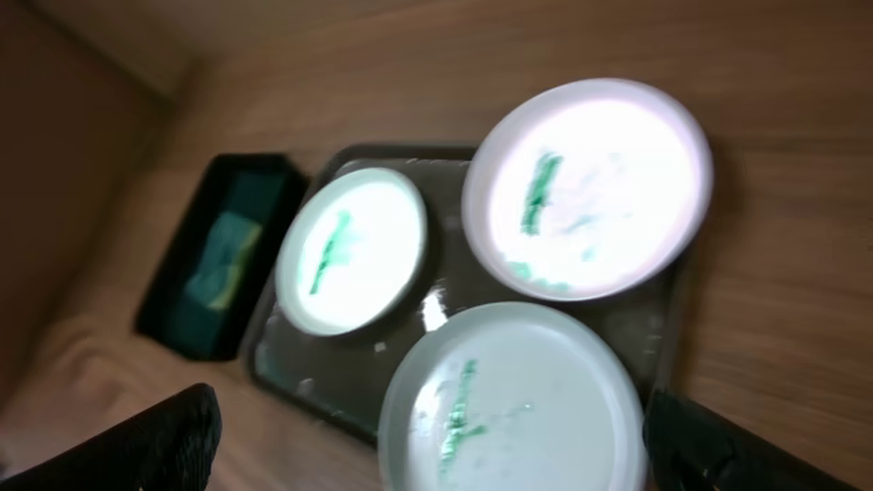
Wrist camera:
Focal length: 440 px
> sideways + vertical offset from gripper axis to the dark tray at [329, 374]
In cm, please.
10.2 cm left, 22.3 cm down.
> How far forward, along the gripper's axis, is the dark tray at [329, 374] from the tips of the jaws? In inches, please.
Approx. 10.5 in.
